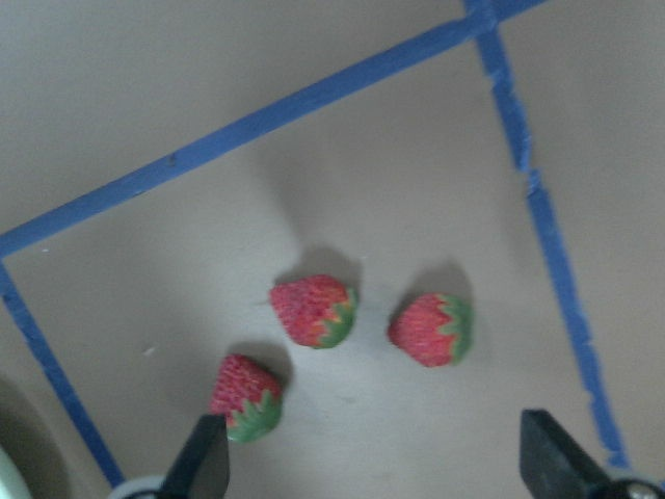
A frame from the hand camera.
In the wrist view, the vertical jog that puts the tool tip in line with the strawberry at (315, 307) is 1.2 in up.
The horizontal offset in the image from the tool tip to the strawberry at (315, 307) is 0.8 in to the left.
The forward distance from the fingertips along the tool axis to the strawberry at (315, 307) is 1.5 in.
